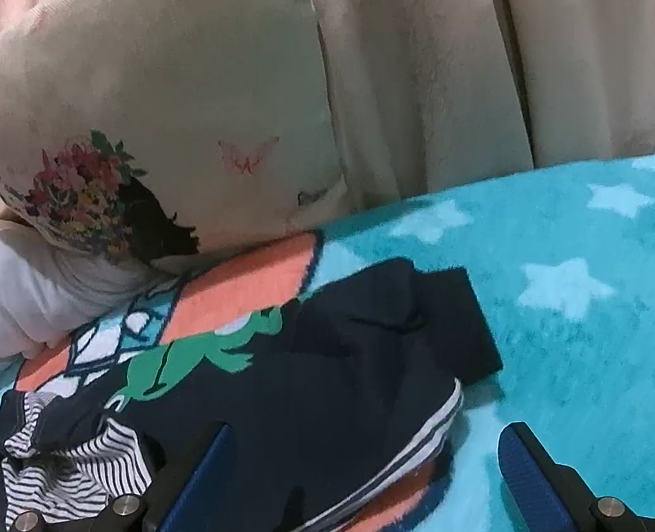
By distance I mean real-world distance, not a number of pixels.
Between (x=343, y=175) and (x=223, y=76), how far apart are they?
145mm

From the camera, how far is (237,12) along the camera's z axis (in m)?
0.187

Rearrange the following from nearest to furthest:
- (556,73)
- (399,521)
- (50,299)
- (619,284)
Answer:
(399,521) < (619,284) < (556,73) < (50,299)

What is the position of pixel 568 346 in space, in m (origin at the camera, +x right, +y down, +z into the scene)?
(0.119, 0.037, 0.163)

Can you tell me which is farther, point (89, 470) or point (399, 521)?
point (89, 470)

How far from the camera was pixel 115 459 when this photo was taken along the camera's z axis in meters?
0.190

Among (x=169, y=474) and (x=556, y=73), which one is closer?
(x=169, y=474)

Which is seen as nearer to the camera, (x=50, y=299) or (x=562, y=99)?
(x=562, y=99)

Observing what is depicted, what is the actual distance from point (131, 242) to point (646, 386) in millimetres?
363

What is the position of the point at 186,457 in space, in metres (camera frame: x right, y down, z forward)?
(-0.038, 0.048, 0.088)

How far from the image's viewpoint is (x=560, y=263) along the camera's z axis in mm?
208

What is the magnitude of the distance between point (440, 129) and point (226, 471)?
297mm

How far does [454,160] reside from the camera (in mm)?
319

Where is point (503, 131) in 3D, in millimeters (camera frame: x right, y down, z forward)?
(145, -120, 293)

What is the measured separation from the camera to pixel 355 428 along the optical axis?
14.3 centimetres

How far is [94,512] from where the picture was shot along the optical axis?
0.170 meters

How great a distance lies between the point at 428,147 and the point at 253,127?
0.156m

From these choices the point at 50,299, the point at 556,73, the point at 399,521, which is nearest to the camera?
the point at 399,521

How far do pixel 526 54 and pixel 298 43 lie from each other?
0.189 m

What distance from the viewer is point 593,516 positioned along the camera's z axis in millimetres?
54

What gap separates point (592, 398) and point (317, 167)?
0.815 ft

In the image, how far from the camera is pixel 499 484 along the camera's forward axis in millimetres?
127

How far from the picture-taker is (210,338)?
9.92 inches
